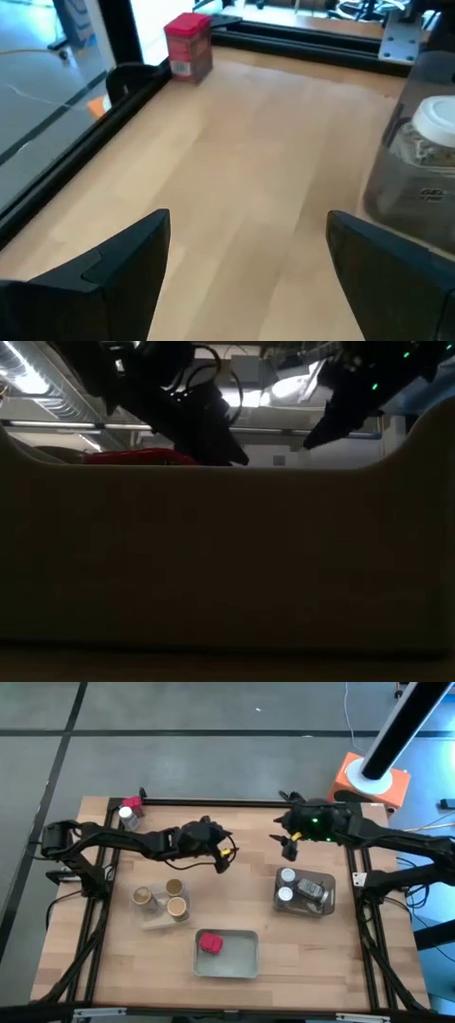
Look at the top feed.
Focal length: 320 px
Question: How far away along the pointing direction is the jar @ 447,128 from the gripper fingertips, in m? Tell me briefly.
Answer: The remaining forward travel before the fingers are even with the jar @ 447,128 is 0.112 metres.

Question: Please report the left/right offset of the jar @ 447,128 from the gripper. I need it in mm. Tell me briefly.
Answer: Measured left/right from the fingertips, the jar @ 447,128 sits 151 millimetres right.

